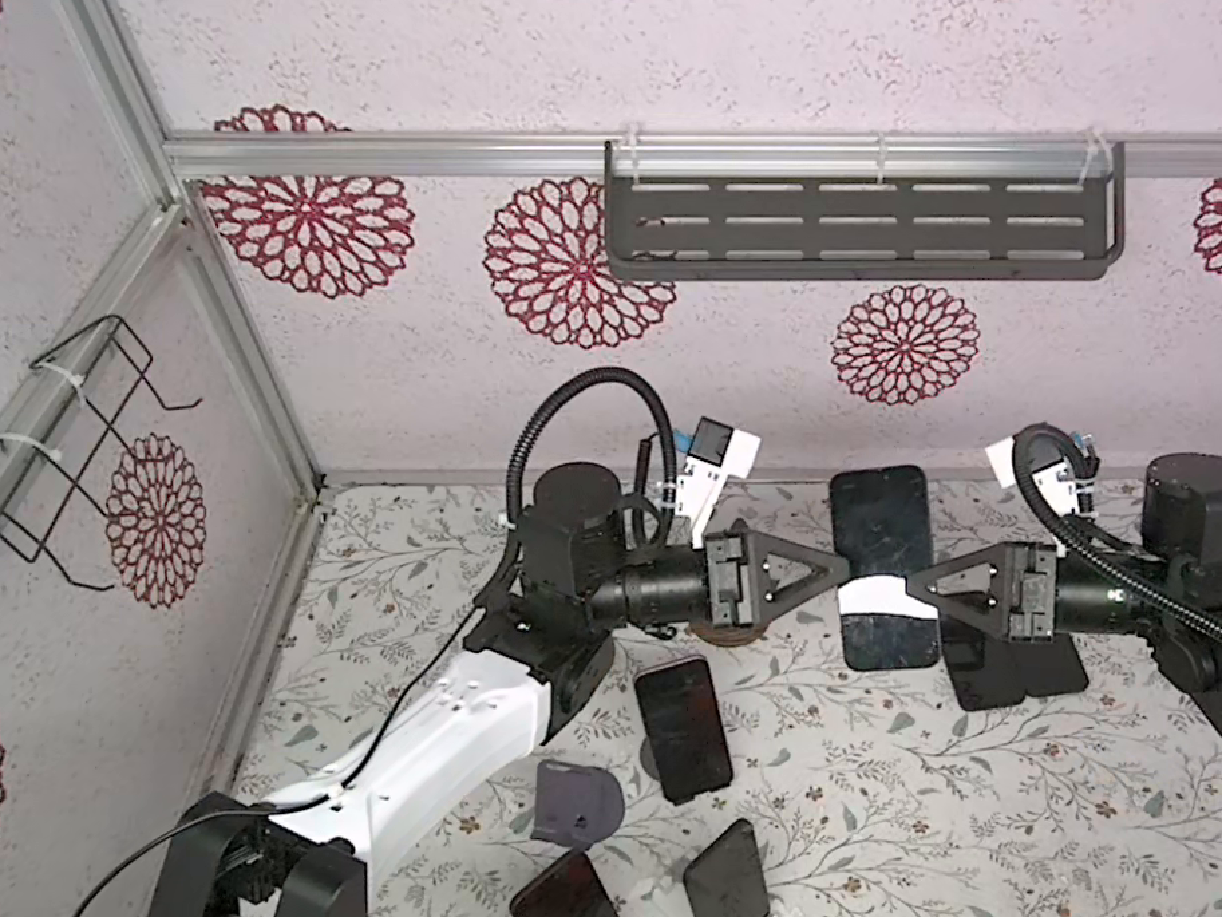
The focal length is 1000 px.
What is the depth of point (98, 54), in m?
0.852
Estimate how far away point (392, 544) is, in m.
1.180
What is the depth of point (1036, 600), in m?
0.645
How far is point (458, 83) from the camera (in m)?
0.907
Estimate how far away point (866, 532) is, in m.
0.723
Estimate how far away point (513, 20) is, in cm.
86.7
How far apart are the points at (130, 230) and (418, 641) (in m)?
0.476
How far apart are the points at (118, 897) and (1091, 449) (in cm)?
61.6
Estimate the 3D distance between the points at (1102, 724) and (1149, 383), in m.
0.435
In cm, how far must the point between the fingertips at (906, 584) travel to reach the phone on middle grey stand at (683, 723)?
28.4
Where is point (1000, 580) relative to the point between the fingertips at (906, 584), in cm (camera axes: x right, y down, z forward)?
5.9, -0.3, -3.4
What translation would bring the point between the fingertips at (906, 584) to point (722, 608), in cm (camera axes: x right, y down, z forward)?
-13.2, 1.5, -5.4
